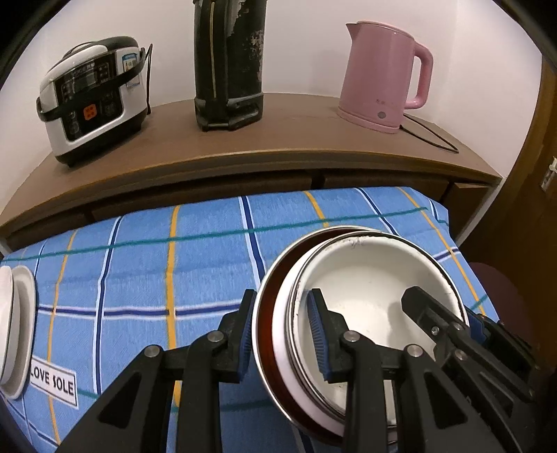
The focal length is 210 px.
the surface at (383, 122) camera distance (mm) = 332
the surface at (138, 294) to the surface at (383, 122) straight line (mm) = 457
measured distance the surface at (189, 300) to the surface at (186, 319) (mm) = 16
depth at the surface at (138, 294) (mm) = 154
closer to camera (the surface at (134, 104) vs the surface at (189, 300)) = surface at (189, 300)
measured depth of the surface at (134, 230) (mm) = 198
